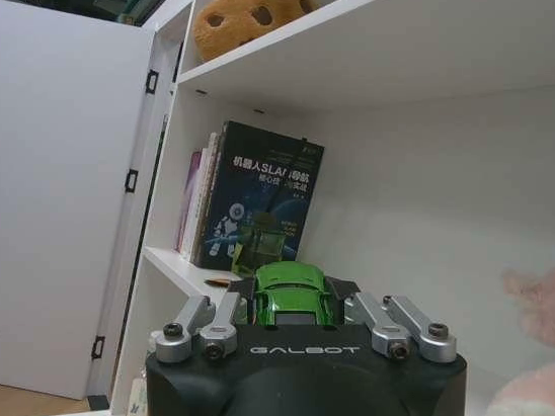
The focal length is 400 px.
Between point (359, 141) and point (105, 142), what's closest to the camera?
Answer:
point (359, 141)
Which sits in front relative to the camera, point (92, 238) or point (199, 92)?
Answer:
point (199, 92)
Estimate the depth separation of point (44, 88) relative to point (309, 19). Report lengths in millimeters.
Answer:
1600
